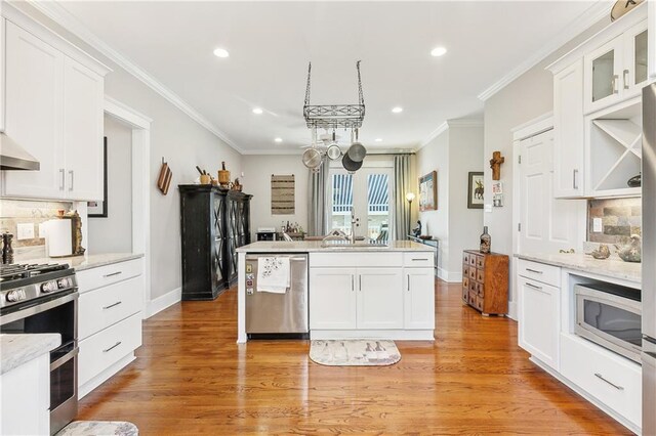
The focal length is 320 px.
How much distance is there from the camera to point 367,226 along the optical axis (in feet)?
26.2

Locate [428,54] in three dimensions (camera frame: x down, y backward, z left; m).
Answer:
(-1.65, -3.27, -1.02)

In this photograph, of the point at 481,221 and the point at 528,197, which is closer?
the point at 528,197

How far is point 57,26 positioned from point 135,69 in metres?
0.87

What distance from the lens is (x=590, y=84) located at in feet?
7.86

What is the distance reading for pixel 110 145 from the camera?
3871mm

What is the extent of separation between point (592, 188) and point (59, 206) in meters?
4.16

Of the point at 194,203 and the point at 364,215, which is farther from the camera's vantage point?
the point at 364,215

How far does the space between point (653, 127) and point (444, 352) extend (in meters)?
2.19

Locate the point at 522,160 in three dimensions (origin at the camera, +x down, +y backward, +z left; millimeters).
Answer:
(-660, -3699, -2215)

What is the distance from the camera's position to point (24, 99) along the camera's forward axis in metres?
2.03

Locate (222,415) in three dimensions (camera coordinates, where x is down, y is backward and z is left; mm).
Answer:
(1220, -2006, 650)

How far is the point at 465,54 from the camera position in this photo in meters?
3.28

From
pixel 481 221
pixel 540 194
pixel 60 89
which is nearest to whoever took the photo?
pixel 60 89

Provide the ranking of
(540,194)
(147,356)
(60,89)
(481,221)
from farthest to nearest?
(481,221), (540,194), (147,356), (60,89)

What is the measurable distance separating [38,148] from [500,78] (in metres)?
4.48

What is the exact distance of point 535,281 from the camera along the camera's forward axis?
98.7 inches

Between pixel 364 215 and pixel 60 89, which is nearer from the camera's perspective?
pixel 60 89

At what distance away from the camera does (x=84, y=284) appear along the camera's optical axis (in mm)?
2098

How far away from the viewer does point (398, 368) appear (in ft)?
8.50

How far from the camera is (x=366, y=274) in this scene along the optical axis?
3162 mm

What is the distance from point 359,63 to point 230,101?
2.07 metres

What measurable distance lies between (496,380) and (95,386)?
9.52 ft
